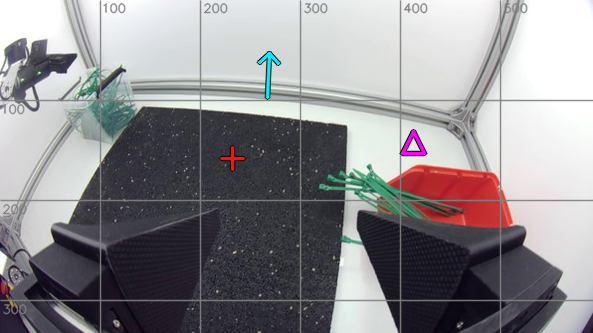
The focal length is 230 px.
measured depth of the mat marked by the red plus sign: 466 mm
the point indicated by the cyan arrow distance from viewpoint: 546 mm
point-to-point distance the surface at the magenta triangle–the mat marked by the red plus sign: 439 mm
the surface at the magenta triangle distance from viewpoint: 521 mm
